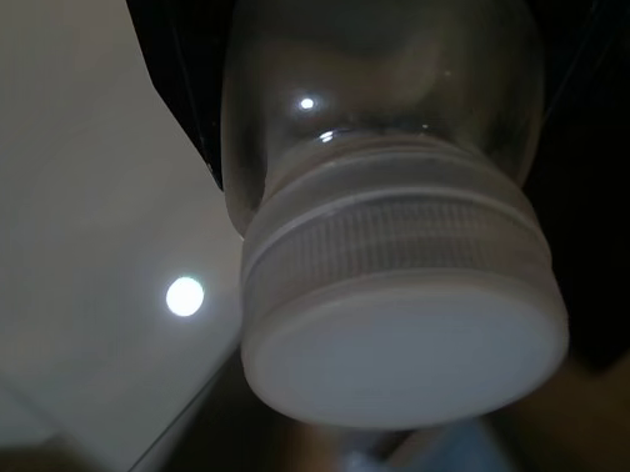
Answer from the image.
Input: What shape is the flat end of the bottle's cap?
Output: The flat end of the cap is round.
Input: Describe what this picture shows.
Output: A clear container with a ridged white cap is seen upside down from close up, with dark gripper parts on either side and a bright round light on a pale surface behind it.
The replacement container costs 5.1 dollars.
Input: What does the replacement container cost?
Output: 5.1 dollars
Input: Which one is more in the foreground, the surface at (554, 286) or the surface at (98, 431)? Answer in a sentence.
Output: Comparing how far the surface at (554, 286) and the surface at (98, 431) are from the camera, the nearer is the surface at (554, 286).
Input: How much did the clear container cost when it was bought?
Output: I can't tell from the photo what the container cost.
